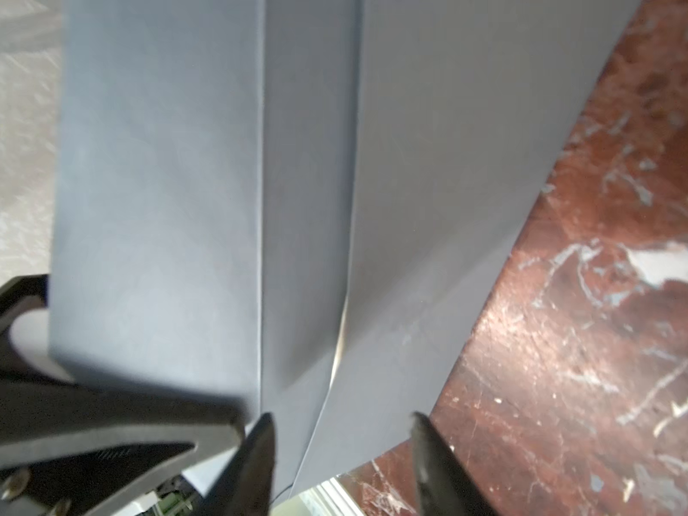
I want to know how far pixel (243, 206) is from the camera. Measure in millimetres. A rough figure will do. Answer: approximately 60 millimeters
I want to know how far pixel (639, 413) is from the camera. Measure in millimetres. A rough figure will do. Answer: approximately 123 millimeters
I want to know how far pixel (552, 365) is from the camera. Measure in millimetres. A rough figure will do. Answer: approximately 142 millimeters
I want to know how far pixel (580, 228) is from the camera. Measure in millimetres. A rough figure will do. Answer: approximately 120 millimeters
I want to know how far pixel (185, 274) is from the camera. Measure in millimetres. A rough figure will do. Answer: approximately 68 millimeters
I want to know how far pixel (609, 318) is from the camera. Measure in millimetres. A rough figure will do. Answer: approximately 122 millimeters
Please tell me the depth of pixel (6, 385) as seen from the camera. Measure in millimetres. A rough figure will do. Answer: approximately 83 millimeters
